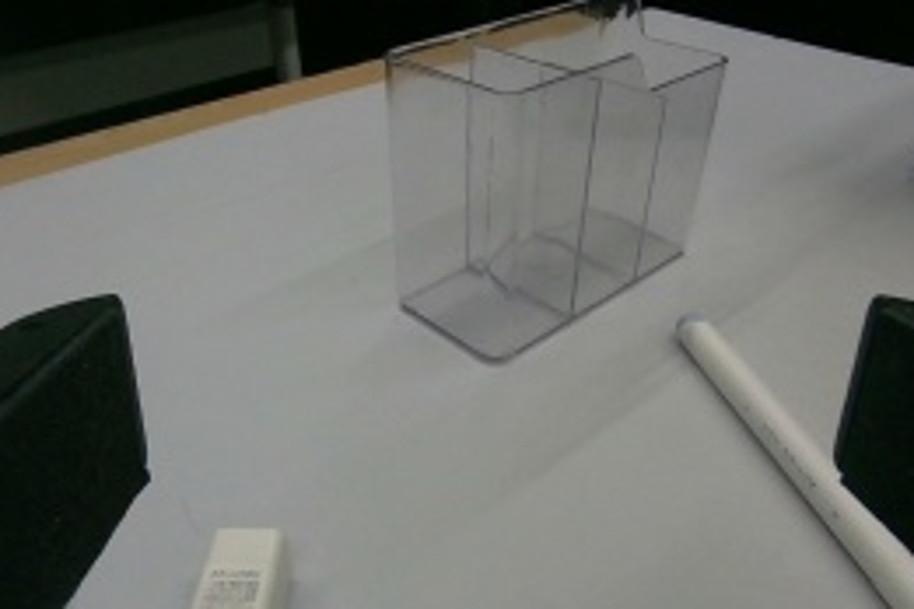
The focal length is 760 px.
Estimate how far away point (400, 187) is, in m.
0.277
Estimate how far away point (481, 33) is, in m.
0.283
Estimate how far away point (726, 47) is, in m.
0.602
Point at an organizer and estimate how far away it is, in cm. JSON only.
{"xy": [555, 166], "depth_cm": 24.8}
